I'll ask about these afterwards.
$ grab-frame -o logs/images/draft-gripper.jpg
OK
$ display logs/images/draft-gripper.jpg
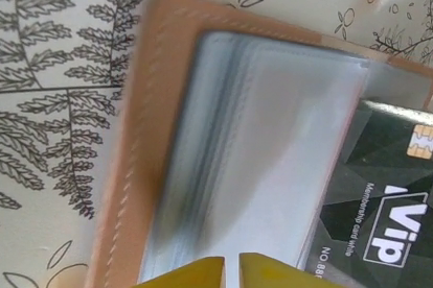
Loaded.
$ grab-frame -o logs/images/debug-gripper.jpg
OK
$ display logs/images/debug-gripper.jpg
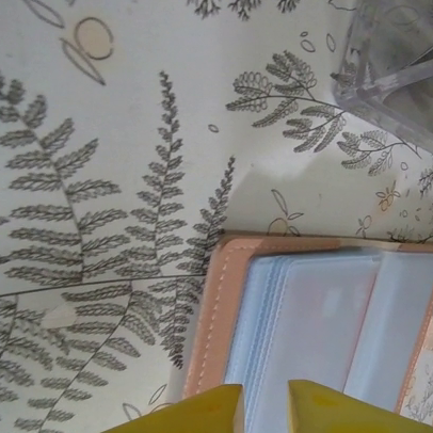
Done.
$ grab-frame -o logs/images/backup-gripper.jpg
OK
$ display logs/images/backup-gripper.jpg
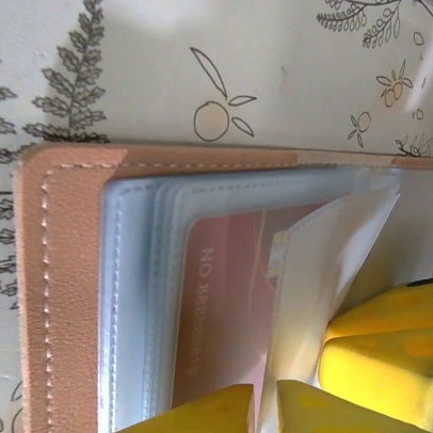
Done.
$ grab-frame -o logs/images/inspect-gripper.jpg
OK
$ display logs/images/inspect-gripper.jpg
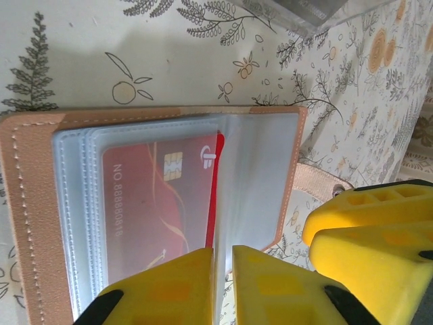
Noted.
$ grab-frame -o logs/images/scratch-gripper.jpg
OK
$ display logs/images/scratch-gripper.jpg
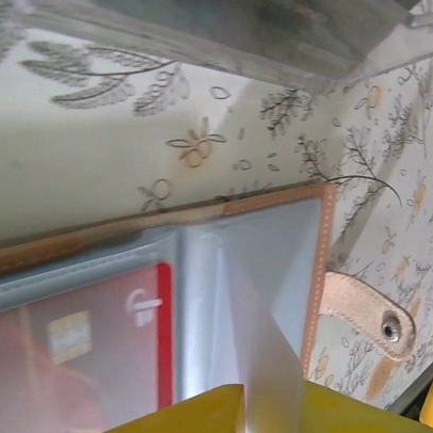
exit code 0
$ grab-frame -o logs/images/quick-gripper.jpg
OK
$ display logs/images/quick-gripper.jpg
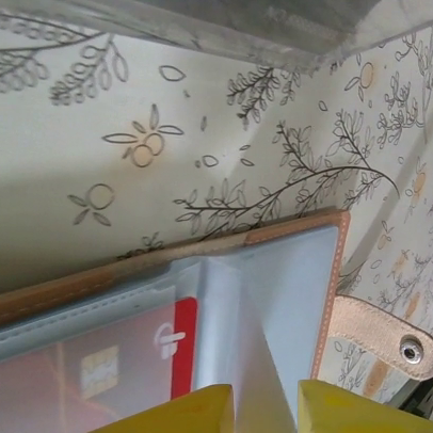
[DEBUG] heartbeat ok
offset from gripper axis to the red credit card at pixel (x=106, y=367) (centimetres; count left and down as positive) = [3.6, -0.7]
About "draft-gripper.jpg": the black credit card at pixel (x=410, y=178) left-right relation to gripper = right
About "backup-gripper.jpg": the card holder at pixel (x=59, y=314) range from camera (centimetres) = 7.0
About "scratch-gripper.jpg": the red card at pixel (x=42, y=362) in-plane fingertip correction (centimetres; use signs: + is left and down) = [4.8, -1.2]
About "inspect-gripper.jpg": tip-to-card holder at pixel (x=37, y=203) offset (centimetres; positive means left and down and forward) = [5.6, -2.7, -0.5]
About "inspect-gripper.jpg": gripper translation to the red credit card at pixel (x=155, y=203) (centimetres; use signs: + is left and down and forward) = [2.6, -1.4, 1.5]
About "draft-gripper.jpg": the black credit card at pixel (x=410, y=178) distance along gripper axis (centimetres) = 4.2
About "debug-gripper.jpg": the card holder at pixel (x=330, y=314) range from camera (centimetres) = 14.7
